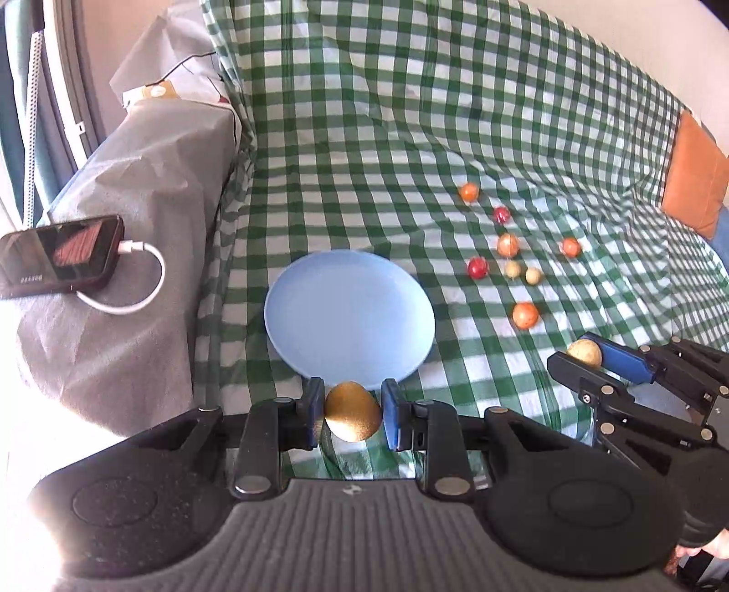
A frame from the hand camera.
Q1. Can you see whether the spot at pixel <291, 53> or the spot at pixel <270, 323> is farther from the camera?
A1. The spot at pixel <291, 53>

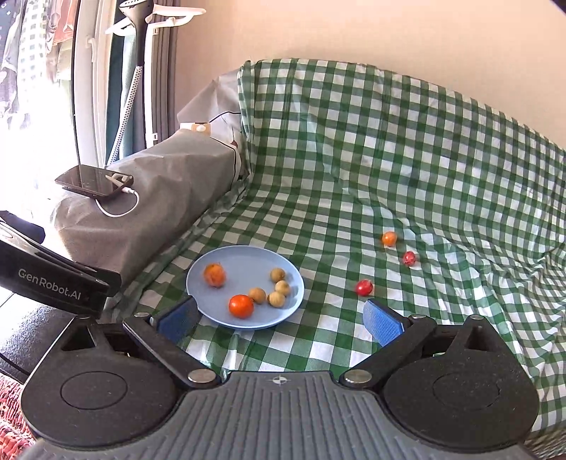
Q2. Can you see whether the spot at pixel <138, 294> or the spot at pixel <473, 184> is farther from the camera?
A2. The spot at pixel <473, 184>

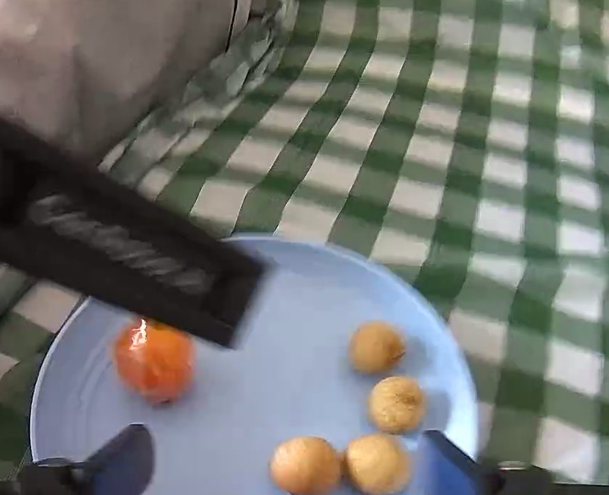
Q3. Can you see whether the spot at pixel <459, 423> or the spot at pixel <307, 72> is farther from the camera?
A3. The spot at pixel <307, 72>

